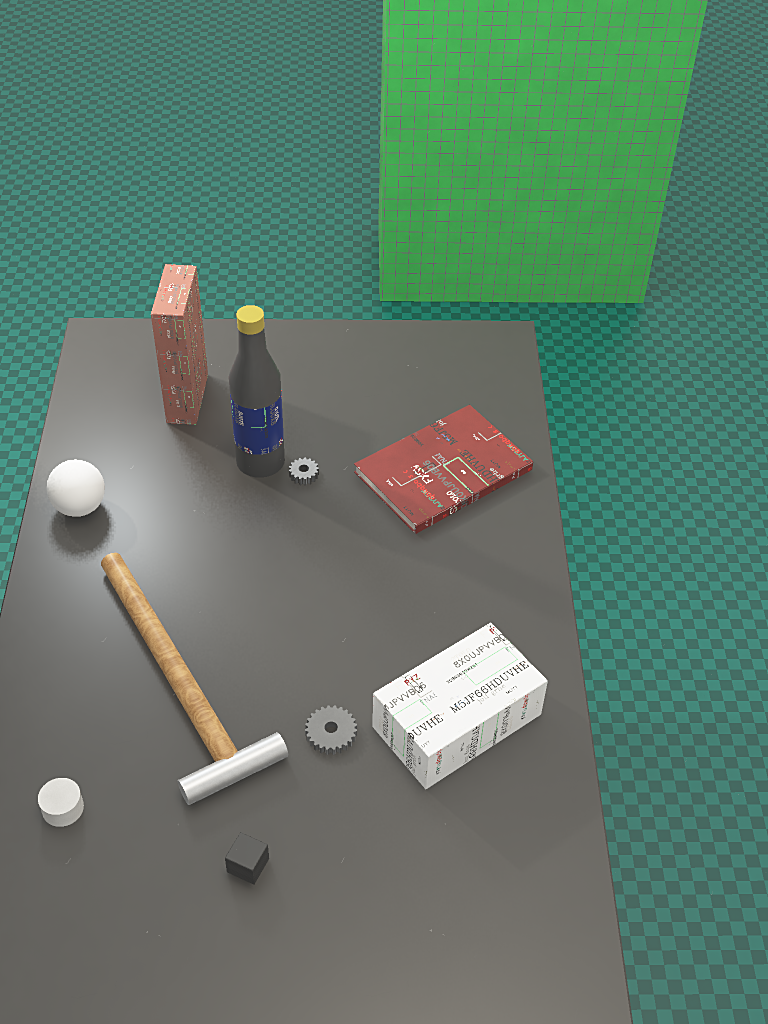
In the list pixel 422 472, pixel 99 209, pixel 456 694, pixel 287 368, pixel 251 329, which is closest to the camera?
pixel 456 694

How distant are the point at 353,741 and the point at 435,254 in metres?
1.678

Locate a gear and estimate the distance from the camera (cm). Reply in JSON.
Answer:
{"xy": [331, 739], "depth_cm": 133.1}

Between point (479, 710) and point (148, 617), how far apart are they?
379 mm

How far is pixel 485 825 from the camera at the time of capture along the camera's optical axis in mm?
1281

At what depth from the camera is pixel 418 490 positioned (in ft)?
5.121

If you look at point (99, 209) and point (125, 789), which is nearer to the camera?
point (125, 789)

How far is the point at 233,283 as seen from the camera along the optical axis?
9.654 ft

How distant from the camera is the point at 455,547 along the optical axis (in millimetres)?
1521

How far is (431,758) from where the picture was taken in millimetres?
1266

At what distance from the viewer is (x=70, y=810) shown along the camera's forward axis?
125.7 centimetres

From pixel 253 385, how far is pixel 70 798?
1.642 ft

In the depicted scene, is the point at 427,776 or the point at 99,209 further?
the point at 99,209

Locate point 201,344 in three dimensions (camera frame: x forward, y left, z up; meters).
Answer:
(1.650, 0.231, 0.212)

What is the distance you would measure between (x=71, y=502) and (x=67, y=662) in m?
0.199

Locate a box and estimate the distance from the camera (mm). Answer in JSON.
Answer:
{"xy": [458, 704], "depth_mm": 1300}

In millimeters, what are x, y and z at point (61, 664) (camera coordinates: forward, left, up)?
(1399, 347, -164)

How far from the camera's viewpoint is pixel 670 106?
255.6cm

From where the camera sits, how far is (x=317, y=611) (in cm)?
145.4
